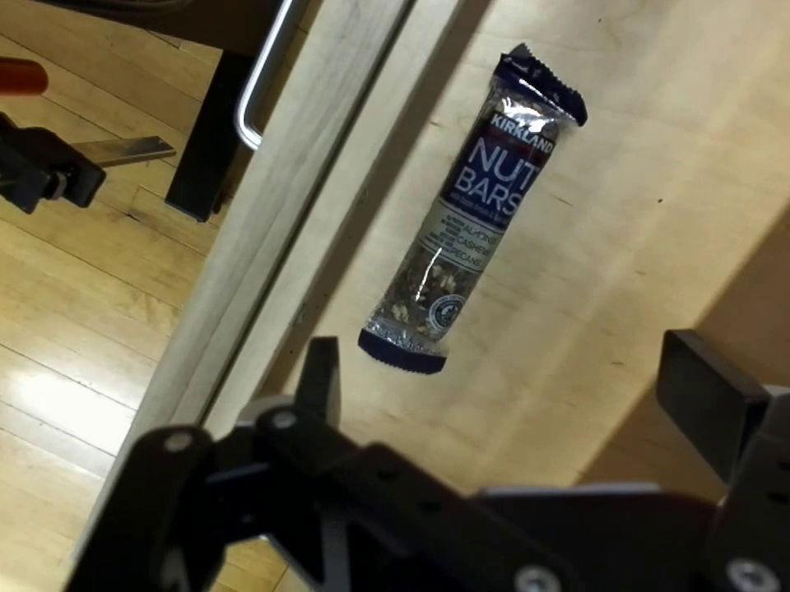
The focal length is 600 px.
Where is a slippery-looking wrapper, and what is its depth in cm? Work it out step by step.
Position in the image: (533, 105)
Edges: (400, 368), (552, 72)
Apparent size = √((552 - 400)² + (368 - 72)²) = 333 px
Actual size ≈ 15.7 cm
Distance from the camera = focal length · actual size / apparent size = 600 · 15.7 / 333 = 28.3 cm
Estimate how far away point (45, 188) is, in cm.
27.5
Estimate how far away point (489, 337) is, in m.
0.310
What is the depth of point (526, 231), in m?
0.291
